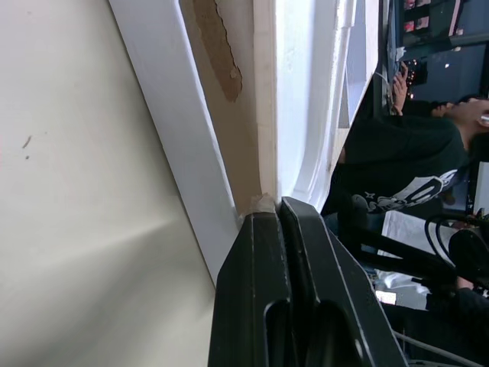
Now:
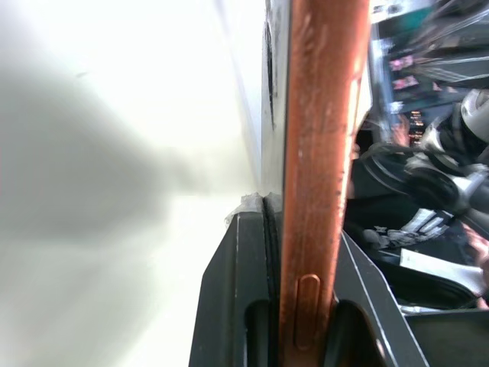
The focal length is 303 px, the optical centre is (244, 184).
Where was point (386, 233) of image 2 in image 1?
[375, 199]
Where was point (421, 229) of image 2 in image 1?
[412, 197]
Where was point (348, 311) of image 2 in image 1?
on the gripper
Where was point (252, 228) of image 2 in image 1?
on the gripper
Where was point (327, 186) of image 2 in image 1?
moved
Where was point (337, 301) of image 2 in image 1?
on the gripper
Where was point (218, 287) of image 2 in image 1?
on the gripper
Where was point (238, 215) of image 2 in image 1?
on the gripper
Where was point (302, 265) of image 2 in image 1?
moved
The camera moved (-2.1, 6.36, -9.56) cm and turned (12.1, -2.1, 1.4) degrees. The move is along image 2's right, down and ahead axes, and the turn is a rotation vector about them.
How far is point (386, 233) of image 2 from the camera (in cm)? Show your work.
In image 1: (375, 199)
Lens distortion: small
With the camera's turn undone = (375, 199) rotated by (-12.1, 2.1, -1.4) degrees = (394, 262)
Parallax in y = 262 - 233 = 29 px
Pixels from centre = 262 - 184 = 78 px
Depth = (focal length · move down - pixels from centre · move ahead) / parallax = (303 · 6.36 - 78 · (-9.56)) / 29 = (1927.08 - (-745.68)) / 29 = 2672.76 / 29 = 92.2 cm
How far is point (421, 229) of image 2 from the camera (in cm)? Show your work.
In image 1: (412, 197)
Lens distortion: small
With the camera's turn undone = (412, 197) rotated by (-12.1, 2.1, -1.4) degrees = (433, 259)
Parallax in y = 259 - 229 = 30 px
Pixels from centre = 259 - 184 = 75 px
Depth = (focal length · move down - pixels from centre · move ahead) / parallax = (303 · 6.36 - 75 · (-9.56)) / 30 = (1927.08 - (-717)) / 30 = 2644.08 / 30 = 88.1 cm
